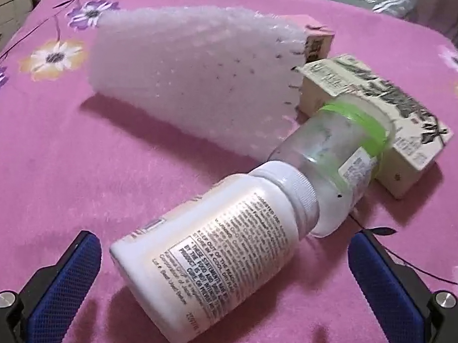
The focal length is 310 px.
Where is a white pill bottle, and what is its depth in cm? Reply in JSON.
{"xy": [218, 246], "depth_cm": 9.6}
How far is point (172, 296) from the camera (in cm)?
8.4
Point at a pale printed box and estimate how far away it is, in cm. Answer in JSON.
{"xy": [416, 125], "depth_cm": 17.8}
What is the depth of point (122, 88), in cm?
19.4
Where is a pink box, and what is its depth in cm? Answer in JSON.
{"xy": [315, 35], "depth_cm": 21.6}
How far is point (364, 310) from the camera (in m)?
0.123
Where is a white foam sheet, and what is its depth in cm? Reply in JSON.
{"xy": [193, 73], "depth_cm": 17.2}
